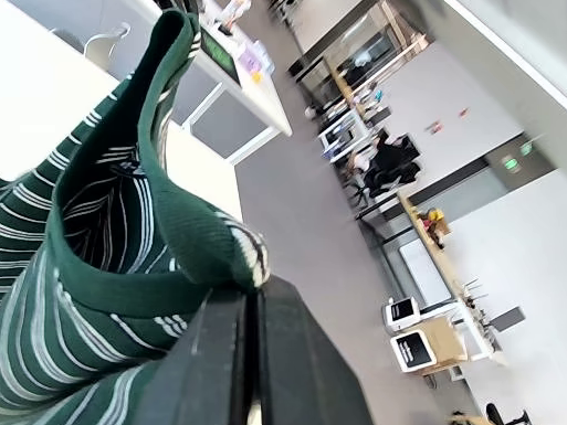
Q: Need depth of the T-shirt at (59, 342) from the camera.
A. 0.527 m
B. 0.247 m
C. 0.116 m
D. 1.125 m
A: C
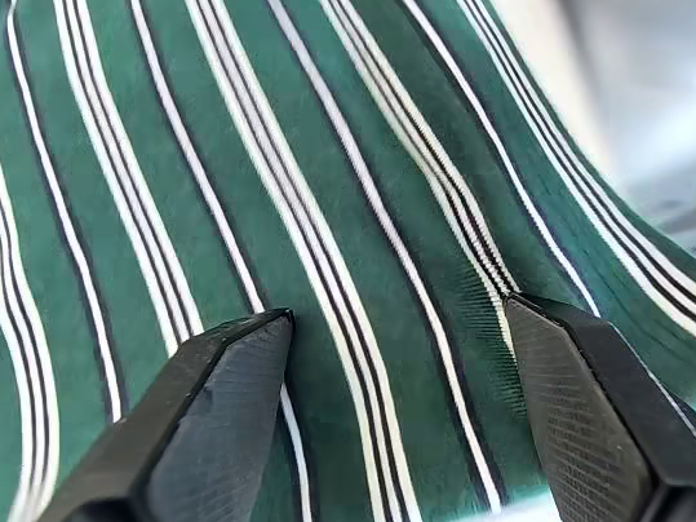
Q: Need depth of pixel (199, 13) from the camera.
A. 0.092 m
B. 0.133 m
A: B
